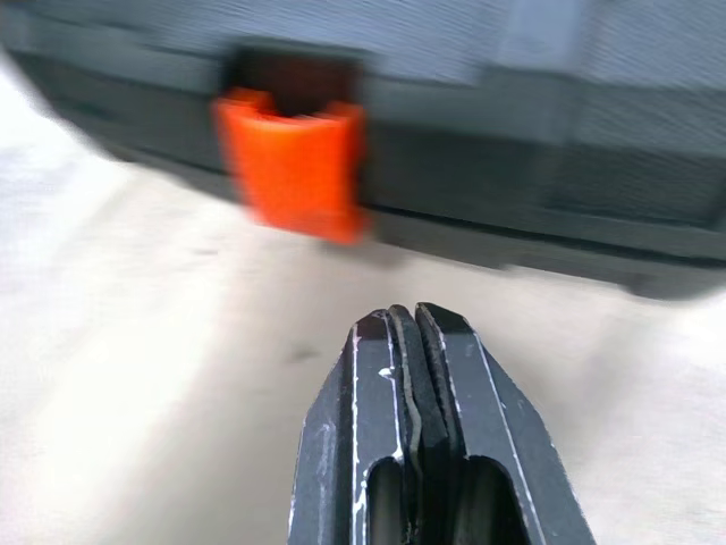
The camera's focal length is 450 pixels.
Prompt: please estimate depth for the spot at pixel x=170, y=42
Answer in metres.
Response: ~0.105 metres

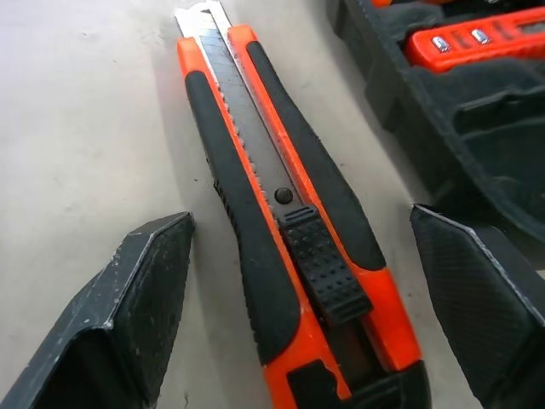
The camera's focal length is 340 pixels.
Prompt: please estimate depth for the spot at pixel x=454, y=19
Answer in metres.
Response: ~0.122 metres

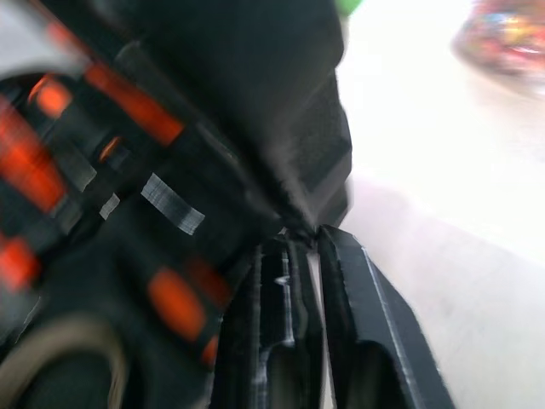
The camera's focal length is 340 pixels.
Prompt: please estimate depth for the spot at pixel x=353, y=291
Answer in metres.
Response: ~0.065 metres

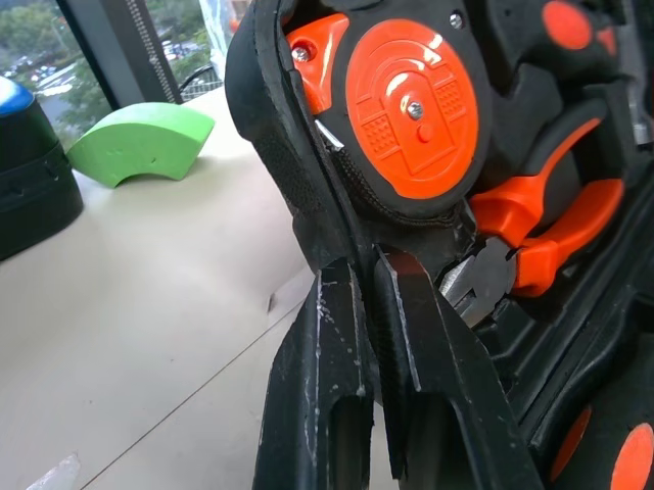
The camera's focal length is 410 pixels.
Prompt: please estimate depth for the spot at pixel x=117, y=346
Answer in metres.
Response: ~0.216 metres

